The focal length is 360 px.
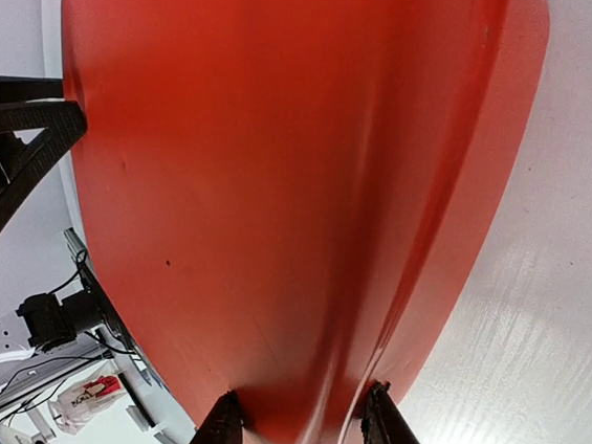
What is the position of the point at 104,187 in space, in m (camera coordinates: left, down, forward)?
(0.081, -0.015, 0.138)

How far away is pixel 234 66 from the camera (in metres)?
0.07

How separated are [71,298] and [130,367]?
0.23 m

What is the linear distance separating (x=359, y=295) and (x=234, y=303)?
0.04 meters

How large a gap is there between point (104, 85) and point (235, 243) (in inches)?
3.40

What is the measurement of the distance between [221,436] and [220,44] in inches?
3.40

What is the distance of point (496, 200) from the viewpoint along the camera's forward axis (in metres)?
0.08

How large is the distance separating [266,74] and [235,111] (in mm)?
12

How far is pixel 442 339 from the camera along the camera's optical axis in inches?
4.07

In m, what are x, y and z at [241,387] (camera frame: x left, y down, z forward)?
(0.016, 0.048, 0.097)

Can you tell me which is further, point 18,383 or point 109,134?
point 18,383

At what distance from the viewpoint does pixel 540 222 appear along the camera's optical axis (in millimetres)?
71

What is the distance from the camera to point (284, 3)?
0.184ft

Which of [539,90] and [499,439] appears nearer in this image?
[539,90]

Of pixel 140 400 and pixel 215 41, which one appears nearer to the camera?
pixel 215 41

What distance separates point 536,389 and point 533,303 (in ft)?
0.10

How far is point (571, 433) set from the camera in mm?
75

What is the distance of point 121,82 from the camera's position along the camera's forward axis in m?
0.10

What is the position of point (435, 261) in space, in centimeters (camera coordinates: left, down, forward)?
(-3.0, 0.8, 7.3)

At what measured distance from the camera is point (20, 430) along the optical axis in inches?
23.30

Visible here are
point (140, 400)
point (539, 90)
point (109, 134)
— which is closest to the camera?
point (539, 90)

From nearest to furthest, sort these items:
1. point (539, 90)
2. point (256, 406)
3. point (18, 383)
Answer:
1. point (539, 90)
2. point (256, 406)
3. point (18, 383)

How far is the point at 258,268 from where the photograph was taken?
0.08m
